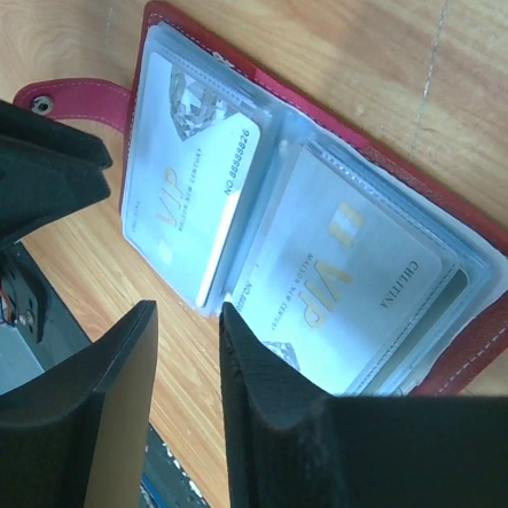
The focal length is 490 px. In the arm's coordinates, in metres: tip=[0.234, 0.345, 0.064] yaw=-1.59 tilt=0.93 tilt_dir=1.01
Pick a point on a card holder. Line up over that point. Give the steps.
Card holder: at (288, 223)
Where the gripper would land: (263, 276)
Error right in the image ≈ 0.009 m
Error up in the image ≈ 0.023 m
Image right, in the arm's axes = (cos(yaw), sin(yaw)) = (cos(-1.59), sin(-1.59)) = (-0.019, -1.000)
Image up, in the arm's axes = (-sin(yaw), cos(yaw)) = (1.000, -0.019)
Move = error right × image right + error up × image up = 0.009 × (-0.019, -1.000) + 0.023 × (1.000, -0.019) = (0.023, -0.009) m
Target = tip + move = (0.234, 0.345) + (0.023, -0.009) = (0.257, 0.336) m
Distance to move = √(0.023² + (-0.009)²) = 0.025 m
Already lined up (within 0.02 m)? 0.025 ≥ 0.02, so no
